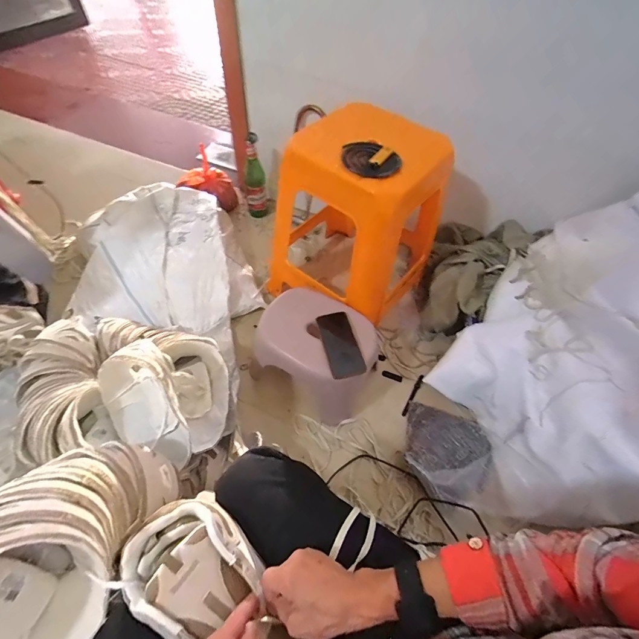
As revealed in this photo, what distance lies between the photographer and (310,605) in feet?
1.083

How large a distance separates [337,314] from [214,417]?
349 millimetres

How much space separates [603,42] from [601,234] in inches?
24.74

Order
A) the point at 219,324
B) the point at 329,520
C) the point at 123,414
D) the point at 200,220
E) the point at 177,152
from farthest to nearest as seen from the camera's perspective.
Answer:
the point at 177,152 → the point at 200,220 → the point at 219,324 → the point at 123,414 → the point at 329,520

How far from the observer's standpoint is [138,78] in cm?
204.0

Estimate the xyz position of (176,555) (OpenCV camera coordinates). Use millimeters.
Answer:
(-153, 252, 374)

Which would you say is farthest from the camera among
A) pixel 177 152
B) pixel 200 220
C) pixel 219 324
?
pixel 177 152

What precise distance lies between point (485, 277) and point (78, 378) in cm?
106.7

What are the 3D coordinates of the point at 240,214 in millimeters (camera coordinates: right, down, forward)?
(-300, -396, 1322)

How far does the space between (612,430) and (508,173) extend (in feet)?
2.807

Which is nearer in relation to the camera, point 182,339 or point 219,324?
point 182,339

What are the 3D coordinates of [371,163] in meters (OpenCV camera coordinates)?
(0.100, -0.301, 0.677)

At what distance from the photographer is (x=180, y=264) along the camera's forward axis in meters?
1.031

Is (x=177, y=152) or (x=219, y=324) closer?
(x=219, y=324)

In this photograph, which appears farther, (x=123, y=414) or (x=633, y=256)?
(x=633, y=256)

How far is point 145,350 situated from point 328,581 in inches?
18.82

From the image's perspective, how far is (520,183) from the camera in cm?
114.8

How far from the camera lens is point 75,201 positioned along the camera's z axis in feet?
4.687

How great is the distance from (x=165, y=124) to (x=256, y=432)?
173.3 centimetres

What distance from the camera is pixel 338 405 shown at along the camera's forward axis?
884 millimetres

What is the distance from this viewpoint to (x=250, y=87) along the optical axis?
3.516 feet

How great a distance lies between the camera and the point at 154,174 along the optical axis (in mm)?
1419

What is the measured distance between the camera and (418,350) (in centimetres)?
104.9
